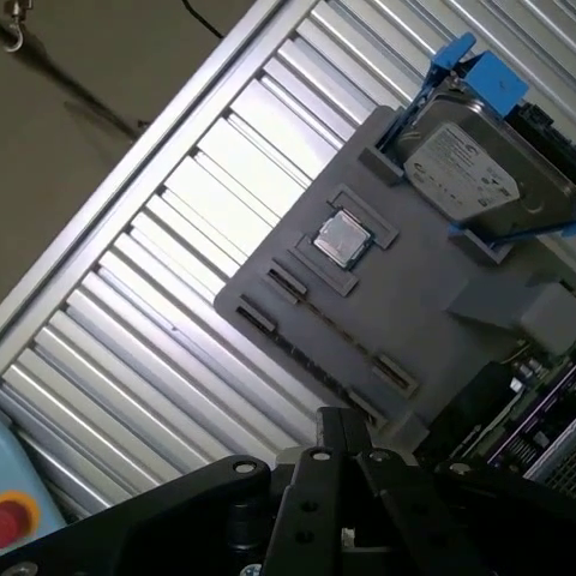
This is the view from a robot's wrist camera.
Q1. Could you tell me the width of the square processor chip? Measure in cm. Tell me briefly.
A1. Around 3.6 centimeters across.

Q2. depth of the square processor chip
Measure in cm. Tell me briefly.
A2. Its depth is about 35.5 centimeters.

